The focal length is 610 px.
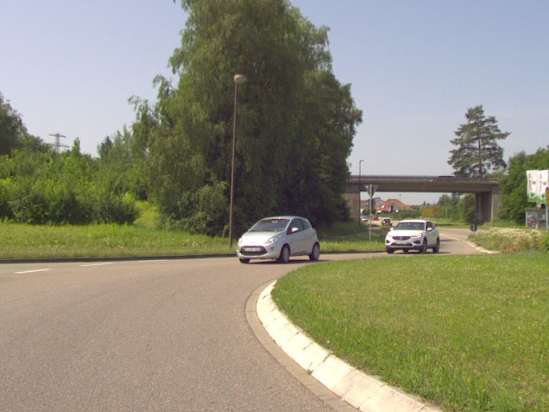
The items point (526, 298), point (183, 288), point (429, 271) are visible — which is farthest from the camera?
point (429, 271)

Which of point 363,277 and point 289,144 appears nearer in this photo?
point 363,277

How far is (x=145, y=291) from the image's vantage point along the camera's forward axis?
10996 mm

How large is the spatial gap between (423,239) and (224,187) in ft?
41.3

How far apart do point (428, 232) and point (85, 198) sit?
74.7 feet

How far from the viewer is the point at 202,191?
36.9 meters

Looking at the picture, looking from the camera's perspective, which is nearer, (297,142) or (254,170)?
(254,170)

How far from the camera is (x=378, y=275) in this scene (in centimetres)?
1174

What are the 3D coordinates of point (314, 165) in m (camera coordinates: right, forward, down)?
(3.19, 49.22, -3.18)

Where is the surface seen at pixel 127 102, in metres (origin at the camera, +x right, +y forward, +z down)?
(-9.58, 39.47, -6.57)

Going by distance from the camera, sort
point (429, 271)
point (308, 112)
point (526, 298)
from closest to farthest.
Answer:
point (526, 298) < point (429, 271) < point (308, 112)

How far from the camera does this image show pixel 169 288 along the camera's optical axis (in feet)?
37.7

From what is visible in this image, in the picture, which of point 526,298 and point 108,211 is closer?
point 526,298

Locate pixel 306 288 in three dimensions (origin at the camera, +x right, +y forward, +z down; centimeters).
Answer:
(49, 944, 123)

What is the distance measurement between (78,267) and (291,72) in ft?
76.3

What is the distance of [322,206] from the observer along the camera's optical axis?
5063 centimetres

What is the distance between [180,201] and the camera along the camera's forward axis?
3778 centimetres

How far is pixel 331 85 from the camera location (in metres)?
48.3

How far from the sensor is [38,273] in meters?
16.3

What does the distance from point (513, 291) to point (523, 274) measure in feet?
7.83

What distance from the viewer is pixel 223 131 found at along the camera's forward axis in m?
36.6

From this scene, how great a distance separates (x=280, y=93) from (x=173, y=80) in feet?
23.6

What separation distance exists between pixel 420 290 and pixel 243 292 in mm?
3211
